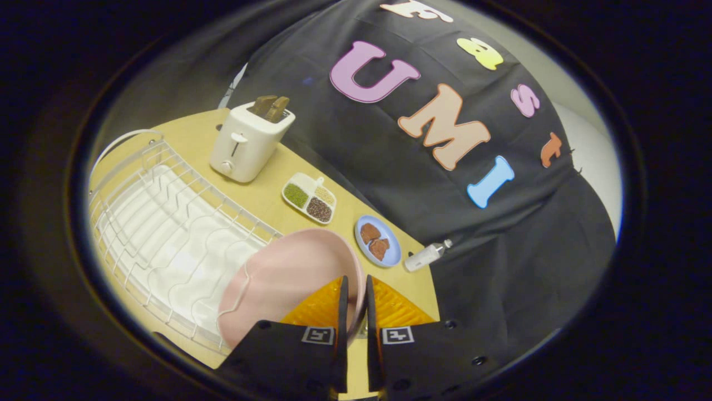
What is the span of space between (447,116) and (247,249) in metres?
0.825

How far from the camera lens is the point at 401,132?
0.659 m

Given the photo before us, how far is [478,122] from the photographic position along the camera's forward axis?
0.583m

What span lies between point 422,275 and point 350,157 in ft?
2.066

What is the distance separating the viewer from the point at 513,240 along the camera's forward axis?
0.763 metres

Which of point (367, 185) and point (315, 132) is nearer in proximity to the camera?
point (315, 132)

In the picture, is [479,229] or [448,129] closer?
[448,129]

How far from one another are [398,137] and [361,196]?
0.348m

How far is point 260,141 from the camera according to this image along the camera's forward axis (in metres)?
0.305

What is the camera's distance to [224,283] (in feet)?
0.649

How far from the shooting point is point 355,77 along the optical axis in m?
0.537

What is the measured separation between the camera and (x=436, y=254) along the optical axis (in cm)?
54.8

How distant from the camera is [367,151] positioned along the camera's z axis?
718 mm

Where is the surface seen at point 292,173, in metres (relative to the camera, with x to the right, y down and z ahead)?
(-0.213, -0.125, 0.541)

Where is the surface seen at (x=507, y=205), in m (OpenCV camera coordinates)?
(0.807, -0.017, 0.750)

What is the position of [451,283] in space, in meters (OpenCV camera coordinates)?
(0.568, 0.536, 0.931)

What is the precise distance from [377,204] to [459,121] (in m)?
0.580

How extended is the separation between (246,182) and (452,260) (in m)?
1.120

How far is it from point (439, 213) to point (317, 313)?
2.810 feet

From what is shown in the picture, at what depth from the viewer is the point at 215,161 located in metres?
0.310
